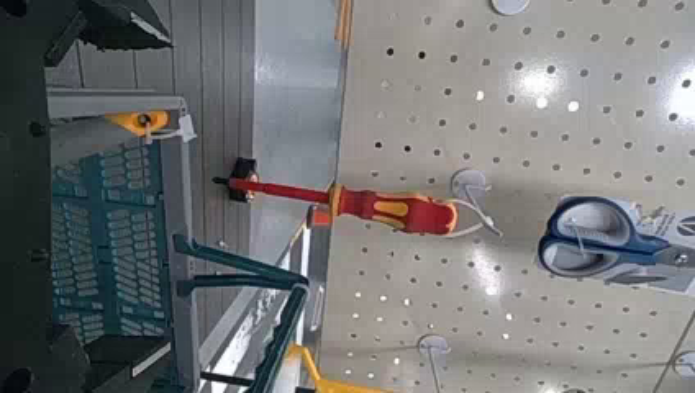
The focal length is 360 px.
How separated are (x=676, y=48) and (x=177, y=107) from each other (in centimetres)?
41.7

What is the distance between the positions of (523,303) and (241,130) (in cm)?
66.3

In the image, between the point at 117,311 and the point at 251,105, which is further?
the point at 251,105

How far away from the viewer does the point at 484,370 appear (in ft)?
1.405

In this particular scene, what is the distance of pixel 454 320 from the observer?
1.342 feet

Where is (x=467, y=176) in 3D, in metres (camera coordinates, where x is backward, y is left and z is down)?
(-0.354, -0.118, -0.025)

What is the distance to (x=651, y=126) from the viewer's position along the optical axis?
0.324 metres

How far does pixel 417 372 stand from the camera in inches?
17.29

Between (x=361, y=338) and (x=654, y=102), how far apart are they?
38.2 cm

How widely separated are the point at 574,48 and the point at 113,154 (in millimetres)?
405

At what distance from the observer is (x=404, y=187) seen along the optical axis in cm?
36.6

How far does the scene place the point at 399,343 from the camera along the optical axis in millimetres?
428

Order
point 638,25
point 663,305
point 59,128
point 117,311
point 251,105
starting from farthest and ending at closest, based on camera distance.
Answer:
point 251,105
point 663,305
point 117,311
point 638,25
point 59,128

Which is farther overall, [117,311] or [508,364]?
[508,364]

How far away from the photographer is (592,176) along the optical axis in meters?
0.343

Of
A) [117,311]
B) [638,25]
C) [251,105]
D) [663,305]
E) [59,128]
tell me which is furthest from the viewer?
[251,105]

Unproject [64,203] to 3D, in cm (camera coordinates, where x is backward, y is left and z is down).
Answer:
(-31.2, 25.2, 0.3)

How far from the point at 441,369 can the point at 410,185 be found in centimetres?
23.8

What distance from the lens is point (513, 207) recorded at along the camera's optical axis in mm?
360

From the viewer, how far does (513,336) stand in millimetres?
409

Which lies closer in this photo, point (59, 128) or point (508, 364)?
point (59, 128)

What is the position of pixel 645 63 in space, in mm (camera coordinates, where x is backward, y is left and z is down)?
(-308, -257, -121)

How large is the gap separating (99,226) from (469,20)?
37.8cm
